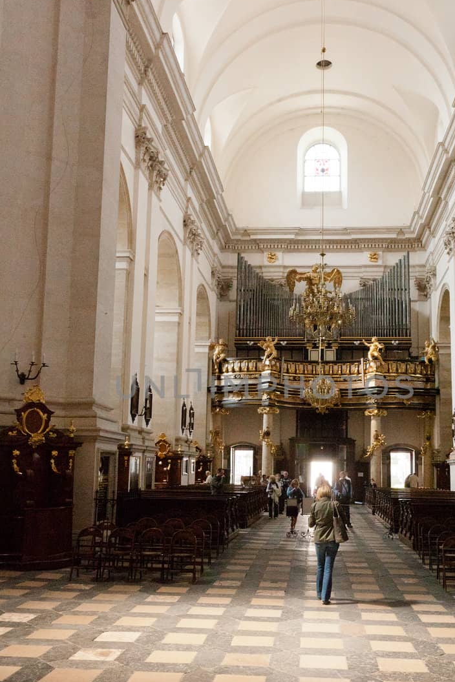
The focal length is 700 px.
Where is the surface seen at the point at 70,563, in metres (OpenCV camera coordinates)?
(-2.15, 3.06, 9.55)

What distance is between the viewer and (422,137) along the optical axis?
2681cm

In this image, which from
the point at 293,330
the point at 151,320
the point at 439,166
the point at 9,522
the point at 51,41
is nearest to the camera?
the point at 9,522

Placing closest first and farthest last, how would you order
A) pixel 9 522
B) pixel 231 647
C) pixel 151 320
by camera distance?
pixel 231 647, pixel 9 522, pixel 151 320

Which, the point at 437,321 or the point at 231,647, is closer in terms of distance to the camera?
the point at 231,647

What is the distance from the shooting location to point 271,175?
30955 mm

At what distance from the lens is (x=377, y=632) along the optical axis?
6024mm

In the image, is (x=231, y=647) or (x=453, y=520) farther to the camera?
(x=453, y=520)

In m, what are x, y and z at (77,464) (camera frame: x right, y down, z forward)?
(-2.23, 1.84, 10.46)

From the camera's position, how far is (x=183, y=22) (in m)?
20.2

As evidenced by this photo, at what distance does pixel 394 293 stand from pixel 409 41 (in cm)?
949

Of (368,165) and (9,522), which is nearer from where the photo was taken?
(9,522)

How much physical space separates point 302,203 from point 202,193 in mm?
7942

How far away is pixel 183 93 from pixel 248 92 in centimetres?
884

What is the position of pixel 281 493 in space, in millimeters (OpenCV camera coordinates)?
(1677, 4727, 21428)

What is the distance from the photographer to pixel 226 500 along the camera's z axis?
11.7 meters

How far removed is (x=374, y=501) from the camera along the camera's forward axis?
22.4 metres

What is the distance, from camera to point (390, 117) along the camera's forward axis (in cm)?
2883

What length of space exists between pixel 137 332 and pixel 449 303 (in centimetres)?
1288

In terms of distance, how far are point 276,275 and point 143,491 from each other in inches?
693

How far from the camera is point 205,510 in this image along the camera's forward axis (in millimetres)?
11614

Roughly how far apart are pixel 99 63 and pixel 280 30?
13.4 m

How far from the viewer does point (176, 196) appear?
20675 mm
